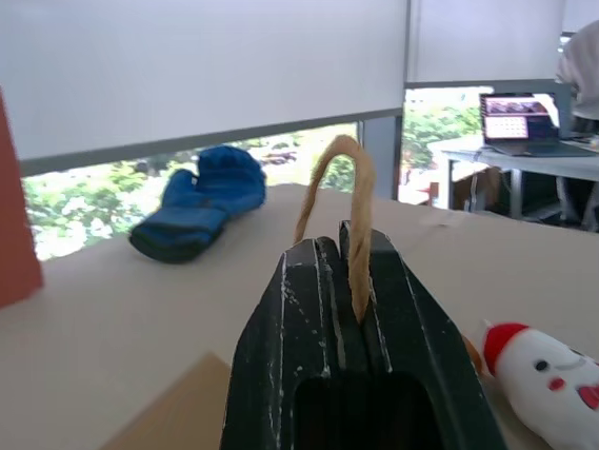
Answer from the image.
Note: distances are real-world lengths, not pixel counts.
Input: I'm wondering how far the spot at pixel (391, 89) is from the spot at pixel (399, 86).
Output: I'd say 0.055 m.
Input: Let me know the depth of the spot at pixel (391, 89).
Output: I'd estimate 1.354 m.
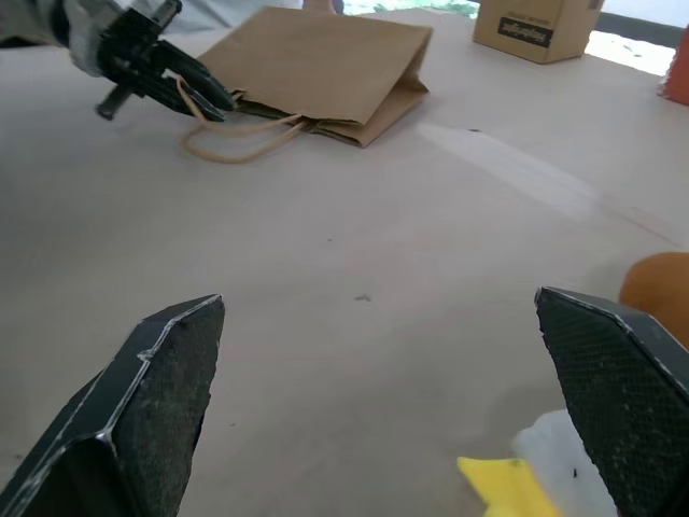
Input: I'm wondering how far the spot at pixel (355, 350) is from the spot at pixel (88, 49).
Output: I'd say 0.317 m.
Input: Let me know the depth of the spot at pixel (459, 252).
Output: I'd estimate 0.239 m.
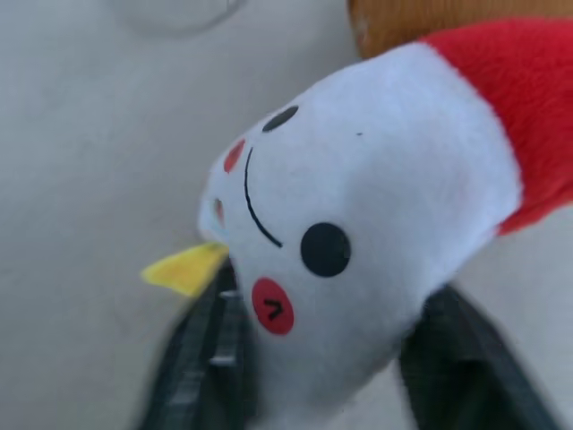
Input: I'm wondering how far the spot at pixel (331, 364) is from the spot at pixel (236, 345).
Output: I'd say 0.020 m.
Input: Let me know the depth of the spot at pixel (331, 364).
Output: I'd estimate 0.069 m.
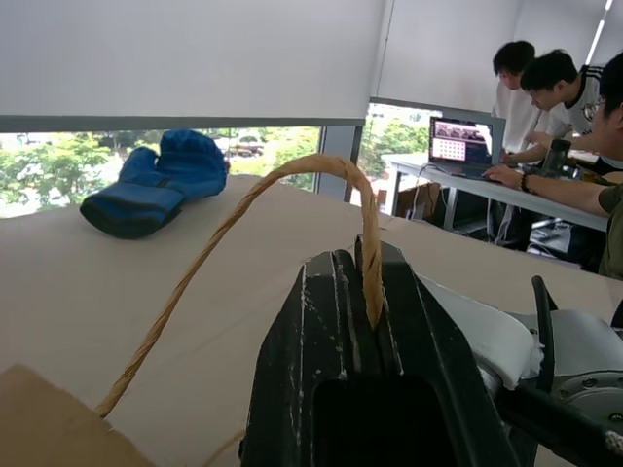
Input: I'm wondering how far the spot at pixel (604, 191) is from the spot at pixel (539, 189).
Output: I'd say 0.253 m.
Input: Let me know the depth of the spot at pixel (601, 323).
Output: I'd estimate 0.207 m.
